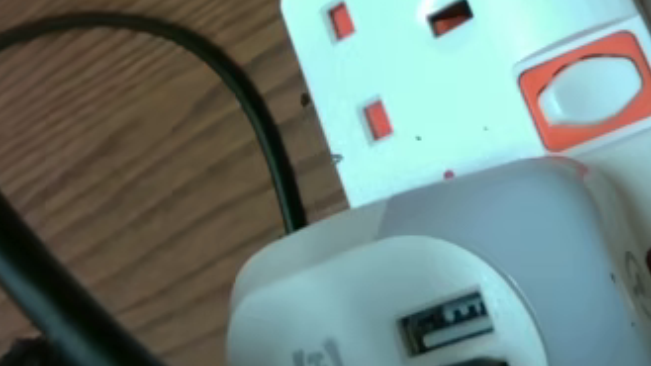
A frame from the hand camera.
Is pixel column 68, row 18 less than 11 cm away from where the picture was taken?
no
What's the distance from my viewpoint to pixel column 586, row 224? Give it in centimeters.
Pixel column 586, row 224 sits about 7.7 cm away.
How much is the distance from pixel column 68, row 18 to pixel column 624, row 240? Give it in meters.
About 0.192 m.
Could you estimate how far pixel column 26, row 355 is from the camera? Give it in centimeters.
Estimated at 8.6 cm.
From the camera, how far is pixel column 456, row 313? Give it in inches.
3.2 in or so.
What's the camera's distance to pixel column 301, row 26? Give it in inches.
I'd estimate 5.3 in.
